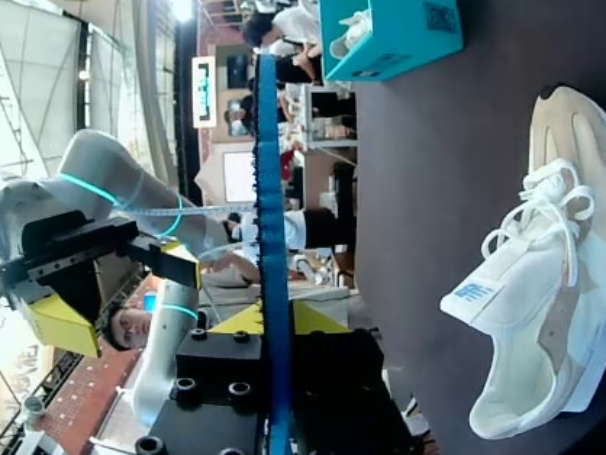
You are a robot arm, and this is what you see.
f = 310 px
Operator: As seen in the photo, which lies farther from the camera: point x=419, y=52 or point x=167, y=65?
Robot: Point x=167, y=65
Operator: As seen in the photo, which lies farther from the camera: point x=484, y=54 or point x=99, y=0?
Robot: Point x=99, y=0
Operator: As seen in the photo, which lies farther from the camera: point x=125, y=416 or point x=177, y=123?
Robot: Point x=177, y=123
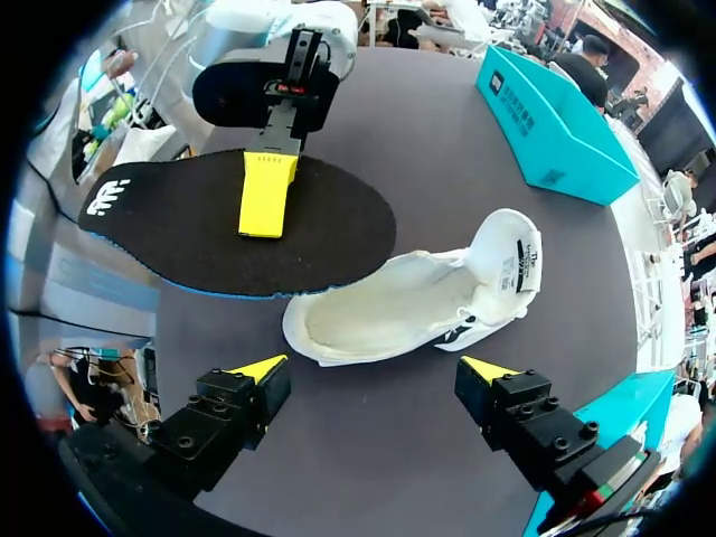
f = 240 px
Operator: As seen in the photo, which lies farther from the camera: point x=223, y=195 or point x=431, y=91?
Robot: Point x=431, y=91
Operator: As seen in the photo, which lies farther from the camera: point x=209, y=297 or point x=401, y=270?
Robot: Point x=209, y=297
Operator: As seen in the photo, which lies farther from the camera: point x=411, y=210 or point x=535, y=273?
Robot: Point x=411, y=210
